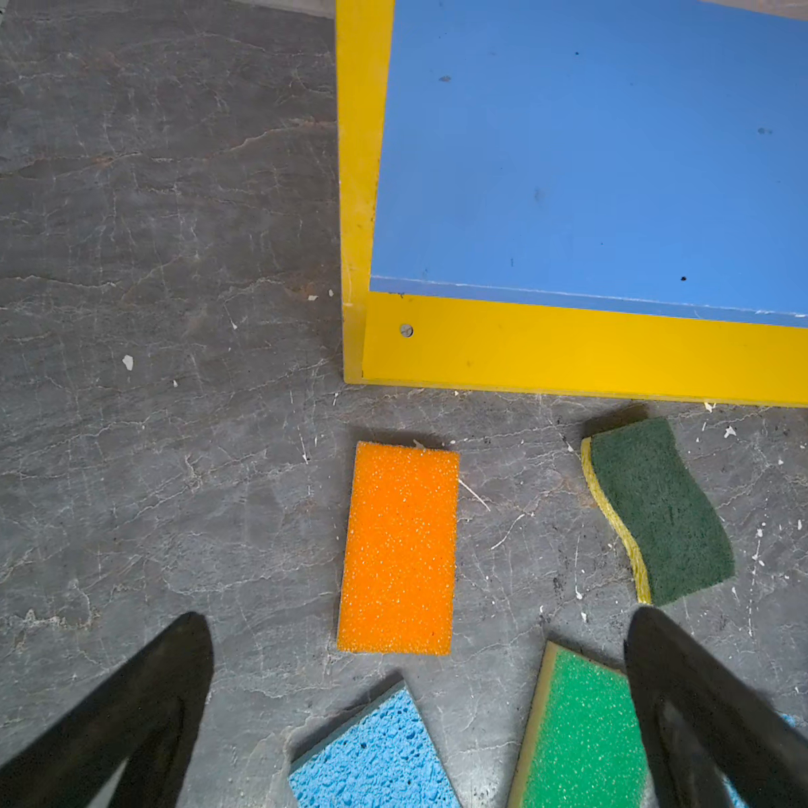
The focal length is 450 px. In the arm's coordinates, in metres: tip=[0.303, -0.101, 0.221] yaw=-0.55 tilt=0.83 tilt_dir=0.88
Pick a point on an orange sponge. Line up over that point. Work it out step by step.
Orange sponge: at (398, 545)
Where the gripper would land: (373, 591)
Error right in the picture ≈ 0.015 m
Error up in the picture ≈ 0.024 m
Picture right, in the arm's axes = (cos(yaw), sin(yaw)) = (cos(-0.55), sin(-0.55)) = (0.853, -0.523)
Picture up, in the arm's axes = (-sin(yaw), cos(yaw)) = (0.523, 0.853)
Move = error right × picture right + error up × picture up = 0.015 × (0.853, -0.523) + 0.024 × (0.523, 0.853) = (0.025, 0.013) m
New position = tip + move = (0.303, -0.101) + (0.025, 0.013) = (0.328, -0.088) m
Length of the move = √(0.025² + 0.013²) = 0.028 m
Lined up to begin with (within 0.02 m)? 0.028 ≥ 0.02, so no
